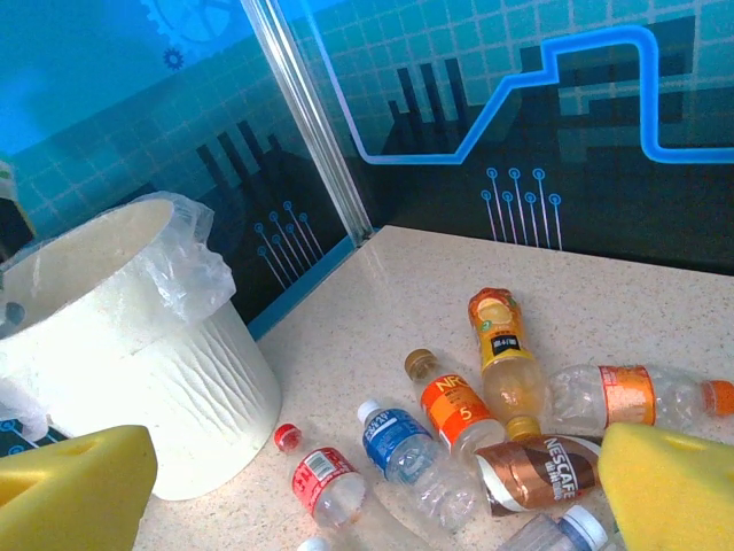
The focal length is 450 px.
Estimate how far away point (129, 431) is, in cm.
8.5
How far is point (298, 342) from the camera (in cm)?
72.2
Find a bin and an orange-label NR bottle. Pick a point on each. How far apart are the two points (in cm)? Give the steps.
Bin: at (149, 379), depth ≈ 44.5 cm
Orange-label NR bottle: at (457, 411), depth ≈ 44.2 cm
Offset in the image plane ≈ 30.7 cm
Depth offset = 44.5 - 44.2 = 0.3 cm
Total distance = sqrt(offset in the image plane^2 + depth offset^2) = sqrt(30.7^2 + 0.3^2) = 30.7 cm
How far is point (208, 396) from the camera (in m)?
0.501
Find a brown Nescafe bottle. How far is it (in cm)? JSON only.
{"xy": [545, 471], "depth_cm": 37.2}
